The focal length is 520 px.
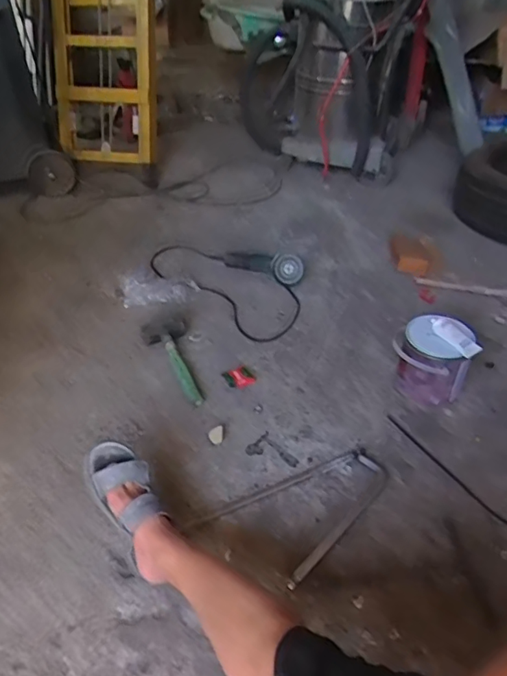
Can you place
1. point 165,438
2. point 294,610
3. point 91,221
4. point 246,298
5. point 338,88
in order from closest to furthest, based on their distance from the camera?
1. point 294,610
2. point 165,438
3. point 246,298
4. point 91,221
5. point 338,88

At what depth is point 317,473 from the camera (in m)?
1.093

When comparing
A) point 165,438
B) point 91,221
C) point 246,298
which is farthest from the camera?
point 91,221

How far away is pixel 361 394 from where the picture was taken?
1.264 m

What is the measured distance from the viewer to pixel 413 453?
44.40 inches

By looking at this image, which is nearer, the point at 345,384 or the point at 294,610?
the point at 294,610

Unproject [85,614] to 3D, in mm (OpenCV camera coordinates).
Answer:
(-285, 468, 881)

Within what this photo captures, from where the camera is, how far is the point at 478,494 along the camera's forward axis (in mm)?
1052

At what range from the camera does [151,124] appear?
2.132m

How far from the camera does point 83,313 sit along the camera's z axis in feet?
5.120

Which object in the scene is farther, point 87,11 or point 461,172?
point 87,11

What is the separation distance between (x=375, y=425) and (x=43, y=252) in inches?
53.57

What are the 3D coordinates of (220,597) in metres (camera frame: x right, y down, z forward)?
(-0.046, 0.364, 0.730)

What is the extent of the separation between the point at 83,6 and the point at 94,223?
1.051 metres

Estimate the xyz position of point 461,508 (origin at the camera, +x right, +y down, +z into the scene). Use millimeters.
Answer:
(408, 336, 1023)

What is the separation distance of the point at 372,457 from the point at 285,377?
0.312m

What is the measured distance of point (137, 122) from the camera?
2241mm

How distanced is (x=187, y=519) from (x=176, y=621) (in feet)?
0.636

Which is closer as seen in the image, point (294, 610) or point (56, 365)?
point (294, 610)

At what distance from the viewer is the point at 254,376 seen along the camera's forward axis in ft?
4.344

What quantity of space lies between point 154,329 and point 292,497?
0.626 metres

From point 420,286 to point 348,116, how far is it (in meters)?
0.843

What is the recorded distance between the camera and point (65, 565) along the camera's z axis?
3.105 feet
